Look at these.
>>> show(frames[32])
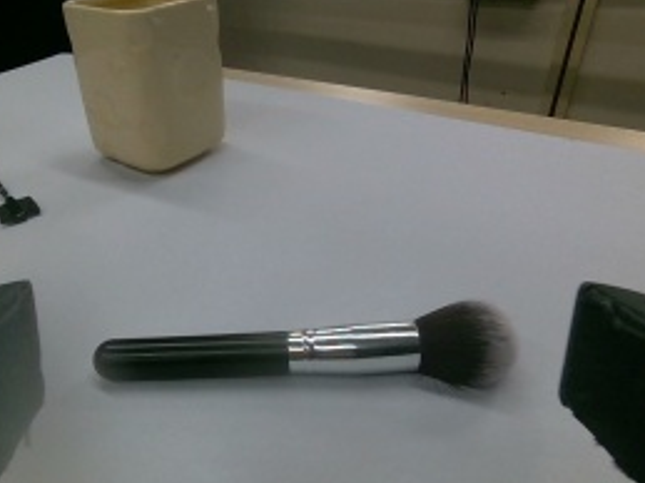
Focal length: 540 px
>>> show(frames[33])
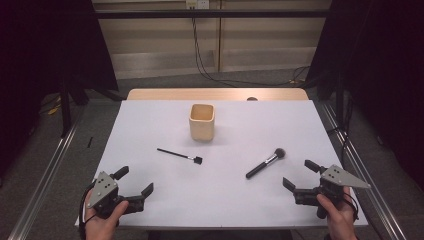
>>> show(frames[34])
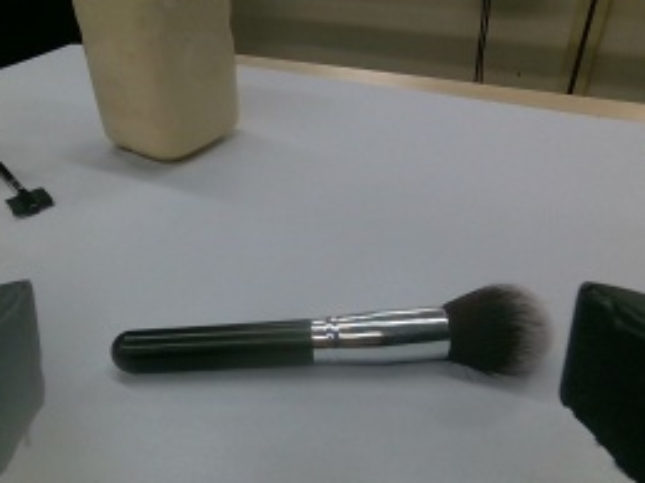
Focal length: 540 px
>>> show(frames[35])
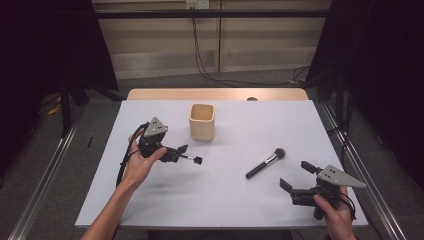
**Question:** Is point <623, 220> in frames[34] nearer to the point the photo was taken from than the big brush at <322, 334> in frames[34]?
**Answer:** Nope

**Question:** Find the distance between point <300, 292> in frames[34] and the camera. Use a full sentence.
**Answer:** In camera coordinates, point <300, 292> in frames[34] has a depth of 9.8 in.

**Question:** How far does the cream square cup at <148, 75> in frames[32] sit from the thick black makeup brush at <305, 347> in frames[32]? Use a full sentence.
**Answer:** The thick black makeup brush at <305, 347> in frames[32] and the cream square cup at <148, 75> in frames[32] sit about 8.3 in from each other.

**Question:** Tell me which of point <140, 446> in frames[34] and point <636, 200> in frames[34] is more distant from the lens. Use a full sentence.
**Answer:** Of point <140, 446> in frames[34] and point <636, 200> in frames[34], the one sitting further away is point <636, 200> in frames[34].

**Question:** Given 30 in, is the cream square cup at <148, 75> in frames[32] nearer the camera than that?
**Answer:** Yep

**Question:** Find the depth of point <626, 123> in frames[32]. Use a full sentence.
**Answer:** The depth of point <626, 123> in frames[32] is 56.0 in.

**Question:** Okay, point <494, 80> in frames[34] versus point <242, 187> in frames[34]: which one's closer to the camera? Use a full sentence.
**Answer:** Out of point <494, 80> in frames[34] and point <242, 187> in frames[34], closest to the camera is point <242, 187> in frames[34].

